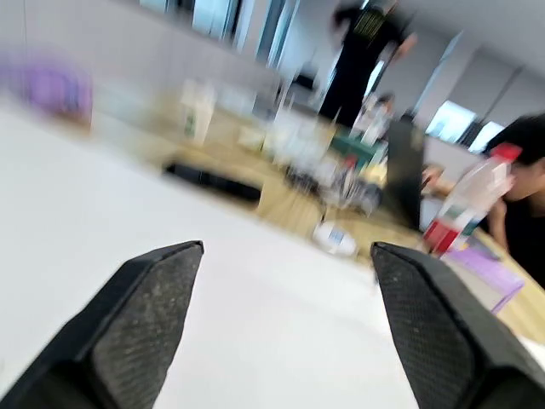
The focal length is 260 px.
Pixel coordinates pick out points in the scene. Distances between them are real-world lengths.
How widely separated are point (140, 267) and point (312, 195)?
0.523m

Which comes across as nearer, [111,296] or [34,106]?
[111,296]

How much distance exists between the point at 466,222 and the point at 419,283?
0.474 meters

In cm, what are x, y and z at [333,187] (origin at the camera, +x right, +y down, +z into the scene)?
(12.5, -8.8, 60.7)

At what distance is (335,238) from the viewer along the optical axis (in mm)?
434

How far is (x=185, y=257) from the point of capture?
85 mm

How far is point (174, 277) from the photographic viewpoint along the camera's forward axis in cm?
7.7

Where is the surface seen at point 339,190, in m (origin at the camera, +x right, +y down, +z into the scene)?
(0.139, -0.081, 0.606)

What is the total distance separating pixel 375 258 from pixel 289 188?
0.472 m

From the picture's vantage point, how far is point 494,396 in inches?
1.95

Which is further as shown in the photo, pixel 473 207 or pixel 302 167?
pixel 302 167

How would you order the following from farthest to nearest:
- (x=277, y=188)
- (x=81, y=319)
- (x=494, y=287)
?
(x=277, y=188)
(x=494, y=287)
(x=81, y=319)

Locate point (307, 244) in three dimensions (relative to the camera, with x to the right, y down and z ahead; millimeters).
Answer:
(41, 30, 386)

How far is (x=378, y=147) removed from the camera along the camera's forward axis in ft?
2.955

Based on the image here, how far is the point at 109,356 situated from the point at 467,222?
53.2 cm

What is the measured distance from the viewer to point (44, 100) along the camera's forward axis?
456mm

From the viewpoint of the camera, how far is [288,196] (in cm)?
52.6

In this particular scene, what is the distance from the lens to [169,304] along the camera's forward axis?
0.247 feet

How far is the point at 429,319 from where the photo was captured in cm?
6.2

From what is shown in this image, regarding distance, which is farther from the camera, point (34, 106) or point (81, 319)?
point (34, 106)

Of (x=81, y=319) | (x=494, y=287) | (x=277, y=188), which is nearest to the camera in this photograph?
(x=81, y=319)

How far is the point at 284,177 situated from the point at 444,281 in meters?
0.555
